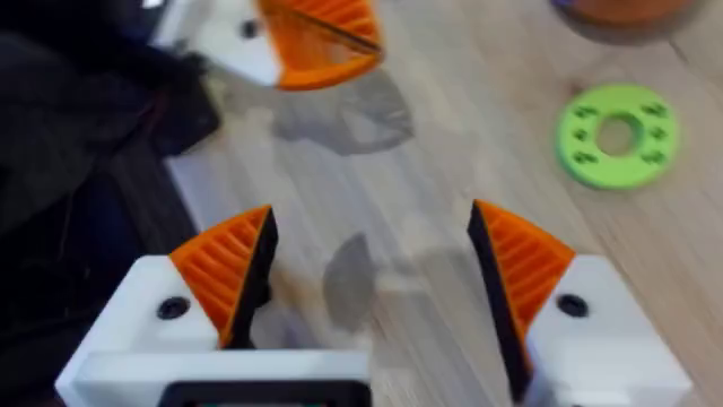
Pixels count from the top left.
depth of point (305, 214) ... 0.40 metres
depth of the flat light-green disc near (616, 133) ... 0.35 metres
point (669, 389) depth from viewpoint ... 0.09 metres
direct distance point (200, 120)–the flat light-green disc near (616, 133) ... 0.39 metres
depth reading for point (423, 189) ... 0.38 metres
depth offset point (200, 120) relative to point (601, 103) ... 0.08 metres
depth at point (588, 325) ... 0.11 metres
